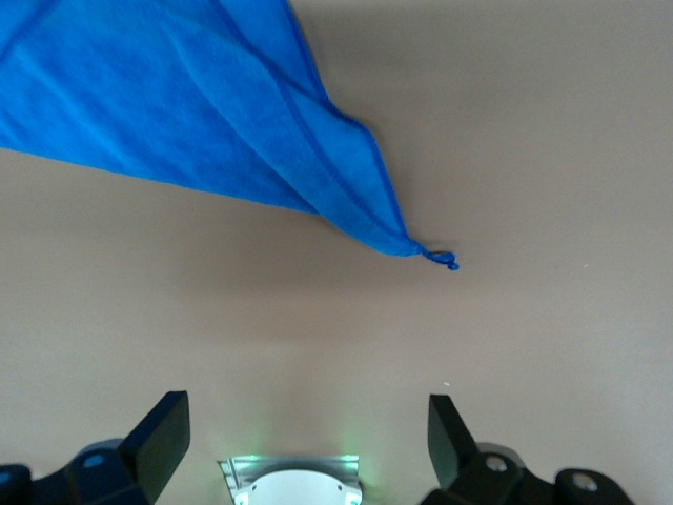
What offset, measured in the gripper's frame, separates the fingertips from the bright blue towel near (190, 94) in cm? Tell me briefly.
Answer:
Head 8.8 cm left, 15.4 cm up and 12.8 cm forward.
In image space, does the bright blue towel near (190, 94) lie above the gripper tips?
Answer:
Yes.
